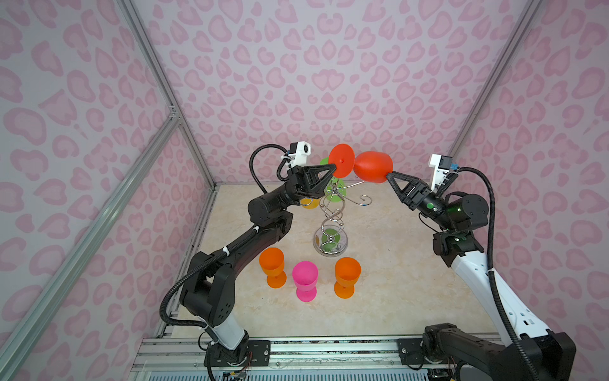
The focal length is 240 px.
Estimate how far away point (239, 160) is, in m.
1.143
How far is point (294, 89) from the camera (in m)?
0.914
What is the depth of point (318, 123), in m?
1.015
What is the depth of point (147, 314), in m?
0.799
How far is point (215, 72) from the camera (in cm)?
85.6
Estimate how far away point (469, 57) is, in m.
0.825
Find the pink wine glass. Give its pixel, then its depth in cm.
(306, 281), 73.0 cm
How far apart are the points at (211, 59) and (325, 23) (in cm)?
40.7
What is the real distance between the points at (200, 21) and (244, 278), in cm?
88.0
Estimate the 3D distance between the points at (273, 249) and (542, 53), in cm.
101.5
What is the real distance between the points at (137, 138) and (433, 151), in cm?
119.9
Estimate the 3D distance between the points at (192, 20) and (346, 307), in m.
1.069
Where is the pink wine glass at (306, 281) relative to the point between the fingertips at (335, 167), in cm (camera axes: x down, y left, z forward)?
32.3, 7.3, 19.0
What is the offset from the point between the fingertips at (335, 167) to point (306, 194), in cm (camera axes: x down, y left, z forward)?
6.1, 6.8, 3.4
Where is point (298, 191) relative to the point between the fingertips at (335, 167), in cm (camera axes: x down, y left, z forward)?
5.5, 8.5, 0.1
